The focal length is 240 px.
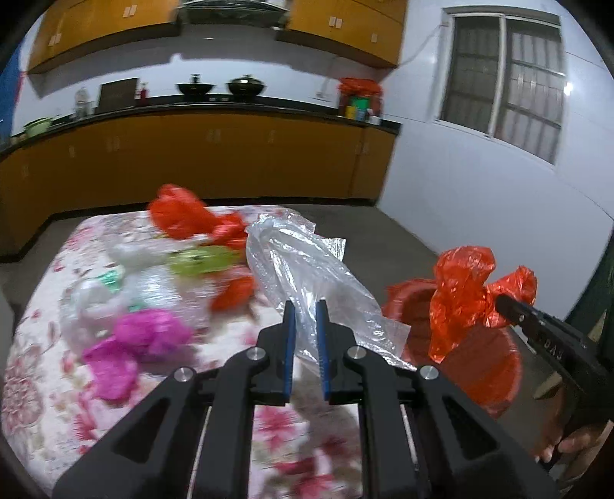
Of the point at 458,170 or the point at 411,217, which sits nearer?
the point at 458,170

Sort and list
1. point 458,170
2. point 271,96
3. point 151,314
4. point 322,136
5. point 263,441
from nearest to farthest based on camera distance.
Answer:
1. point 263,441
2. point 151,314
3. point 458,170
4. point 322,136
5. point 271,96

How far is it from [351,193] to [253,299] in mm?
1891

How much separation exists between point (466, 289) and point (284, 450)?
219 mm

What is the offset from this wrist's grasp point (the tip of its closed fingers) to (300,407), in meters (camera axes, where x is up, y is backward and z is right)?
(-0.118, -0.062, -0.004)

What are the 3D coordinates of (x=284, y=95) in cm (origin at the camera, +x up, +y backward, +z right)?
(142.6, -183.1, -19.3)

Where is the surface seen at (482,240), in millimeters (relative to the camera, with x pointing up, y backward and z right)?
(68, -1226, 1160)

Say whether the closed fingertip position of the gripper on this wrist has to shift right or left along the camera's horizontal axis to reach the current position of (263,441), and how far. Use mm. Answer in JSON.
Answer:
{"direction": "left", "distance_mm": 37}

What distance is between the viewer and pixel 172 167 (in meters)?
1.377

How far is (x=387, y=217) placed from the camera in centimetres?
206.2

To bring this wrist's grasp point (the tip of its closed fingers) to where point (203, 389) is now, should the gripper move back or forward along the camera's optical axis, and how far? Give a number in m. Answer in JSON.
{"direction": "back", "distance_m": 0.066}

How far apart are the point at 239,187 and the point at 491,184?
1771 millimetres

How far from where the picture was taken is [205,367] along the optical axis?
0.210m

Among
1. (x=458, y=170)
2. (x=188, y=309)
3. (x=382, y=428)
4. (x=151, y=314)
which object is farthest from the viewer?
(x=458, y=170)

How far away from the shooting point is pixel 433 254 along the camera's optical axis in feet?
5.310

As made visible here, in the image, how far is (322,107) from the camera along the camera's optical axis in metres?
1.996

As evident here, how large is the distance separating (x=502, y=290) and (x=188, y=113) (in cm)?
171.0

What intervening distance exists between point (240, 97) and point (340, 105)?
3.294ft

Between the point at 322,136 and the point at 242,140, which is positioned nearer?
the point at 242,140

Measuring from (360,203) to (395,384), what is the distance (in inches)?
90.04

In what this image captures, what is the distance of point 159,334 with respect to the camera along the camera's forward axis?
0.179 m

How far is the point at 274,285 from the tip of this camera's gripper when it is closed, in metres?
0.025

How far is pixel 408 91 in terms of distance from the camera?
5.274ft

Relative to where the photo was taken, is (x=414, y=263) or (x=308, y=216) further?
(x=308, y=216)

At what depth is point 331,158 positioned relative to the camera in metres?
1.787

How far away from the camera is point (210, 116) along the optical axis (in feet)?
4.235

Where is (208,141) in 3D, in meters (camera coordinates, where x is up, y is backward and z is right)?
(0.743, -1.382, -0.656)
